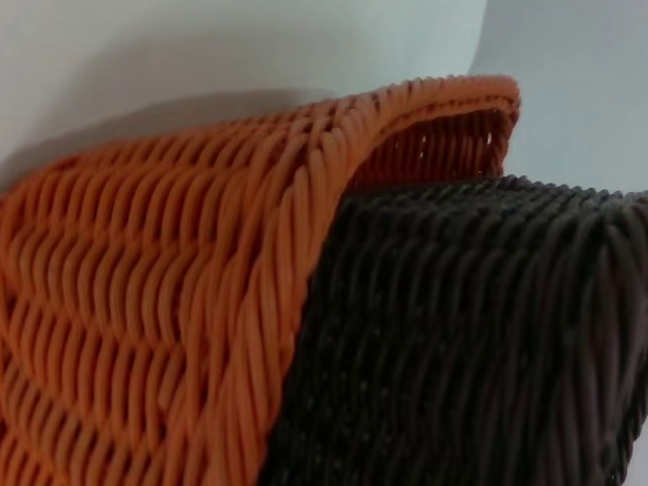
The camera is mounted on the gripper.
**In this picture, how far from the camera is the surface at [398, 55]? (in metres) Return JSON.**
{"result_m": 0.512}

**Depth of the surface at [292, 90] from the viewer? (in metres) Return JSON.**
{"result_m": 0.378}

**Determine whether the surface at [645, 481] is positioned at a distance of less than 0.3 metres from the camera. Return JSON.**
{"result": false}

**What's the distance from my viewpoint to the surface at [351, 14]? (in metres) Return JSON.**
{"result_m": 0.417}

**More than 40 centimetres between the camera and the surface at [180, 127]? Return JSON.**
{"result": false}

